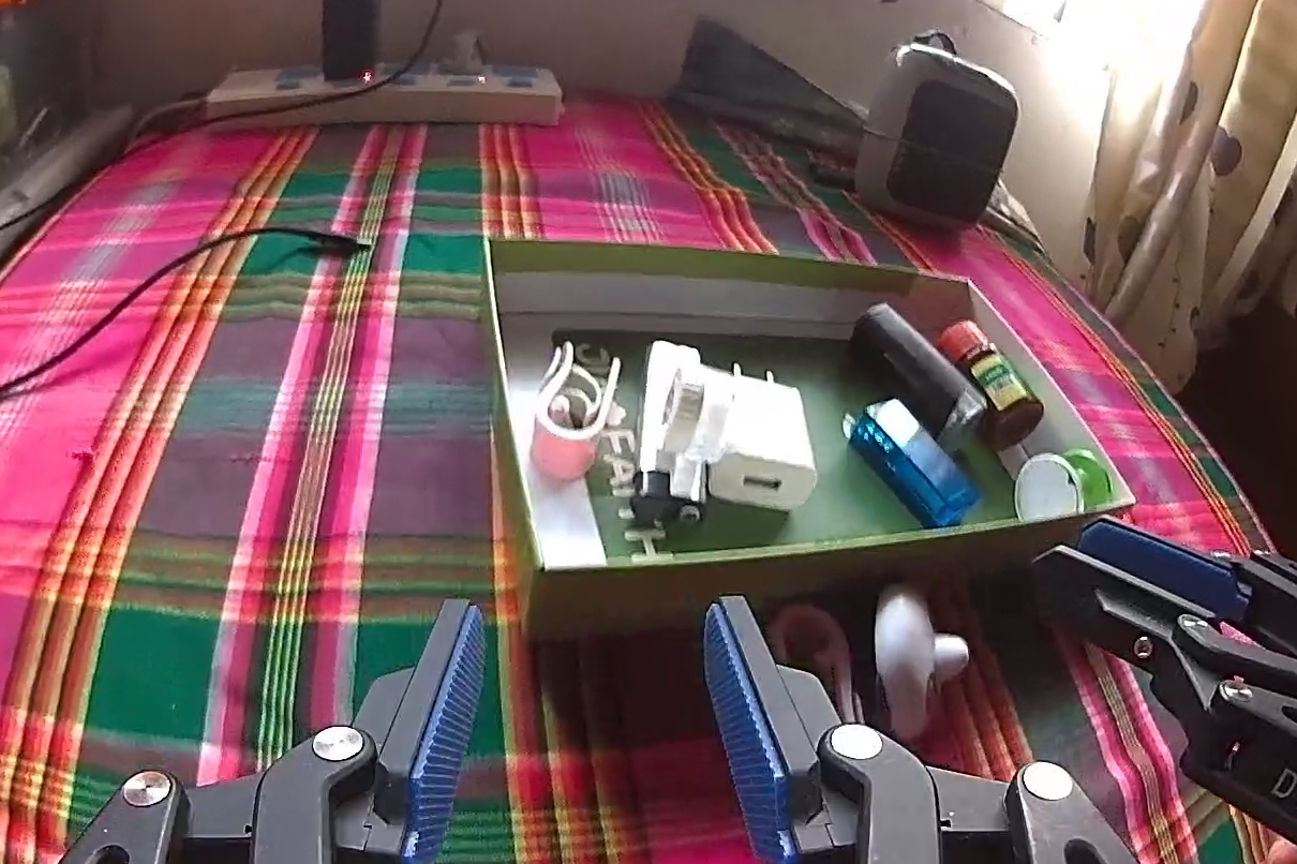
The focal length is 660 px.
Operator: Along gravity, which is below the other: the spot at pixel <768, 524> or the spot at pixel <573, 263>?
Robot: The spot at pixel <768, 524>
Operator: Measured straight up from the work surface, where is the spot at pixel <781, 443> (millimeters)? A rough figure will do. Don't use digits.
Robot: Twenty-three millimetres
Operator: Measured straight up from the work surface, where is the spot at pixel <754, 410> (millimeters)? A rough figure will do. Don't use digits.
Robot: Twenty-three millimetres
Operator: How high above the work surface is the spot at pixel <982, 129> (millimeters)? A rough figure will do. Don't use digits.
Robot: Ninety-one millimetres
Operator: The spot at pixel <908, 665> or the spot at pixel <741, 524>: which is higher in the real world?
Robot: The spot at pixel <908, 665>
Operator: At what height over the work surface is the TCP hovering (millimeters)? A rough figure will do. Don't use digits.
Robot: Thirty-nine millimetres
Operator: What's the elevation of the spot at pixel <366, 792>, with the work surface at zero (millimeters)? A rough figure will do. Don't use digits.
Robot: Sixty-nine millimetres
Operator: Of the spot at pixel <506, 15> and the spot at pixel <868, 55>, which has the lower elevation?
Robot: The spot at pixel <506, 15>
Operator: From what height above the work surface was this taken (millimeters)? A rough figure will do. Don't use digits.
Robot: One hundred fifty-six millimetres
